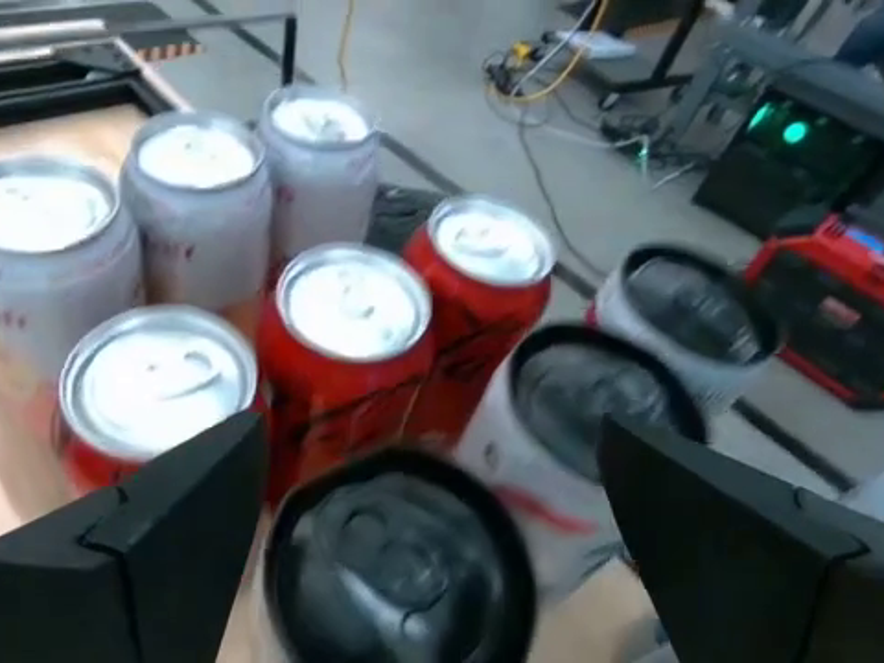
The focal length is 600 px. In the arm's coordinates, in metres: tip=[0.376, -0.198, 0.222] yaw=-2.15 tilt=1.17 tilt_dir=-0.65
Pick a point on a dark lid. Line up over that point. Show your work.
Dark lid: pixel (396, 562)
Spot straight below the gripper: (411, 505)
Gap right in the picture ≈ -0.003 m
Gap up in the picture ≈ -0.012 m
Picture right, in the arm's axes = (cos(yaw), sin(yaw)) = (cos(-2.15), sin(-2.15)) = (-0.547, -0.837)
Picture up, in the arm's axes = (-sin(yaw), cos(yaw)) = (0.837, -0.547)
Move = gap right · picture right + gap up · picture up = -0.003 · (-0.547, -0.837) + (-0.012) · (0.837, -0.547) = (-0.008, 0.009) m
New position = tip + move = (0.376, -0.198) + (-0.008, 0.009) = (0.368, -0.189) m
Distance to move = √((-0.008)² + 0.009²) = 0.012 m
Lined up before moving (within 0.02 m)? 0.012 < 0.02, so yes
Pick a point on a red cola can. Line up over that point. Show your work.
Red cola can: pixel (159, 378)
Spot straight below the gripper: (411, 505)
Gap right in the picture ≈ -0.066 m
Gap up in the picture ≈ 0.049 m
Picture right, in the arm's axes = (cos(yaw), sin(yaw)) = (cos(-2.15), sin(-2.15)) = (-0.547, -0.837)
Picture up, in the arm's axes = (-sin(yaw), cos(yaw)) = (0.837, -0.547)
Move = gap right · picture right + gap up · picture up = -0.066 · (-0.547, -0.837) + 0.049 · (0.837, -0.547) = (0.077, 0.028) m
New position = tip + move = (0.376, -0.198) + (0.077, 0.028) = (0.453, -0.170) m
Distance to move = √(0.077² + 0.028²) = 0.082 m
Lined up before moving (within 0.02 m)? 0.082 ≥ 0.02, so no
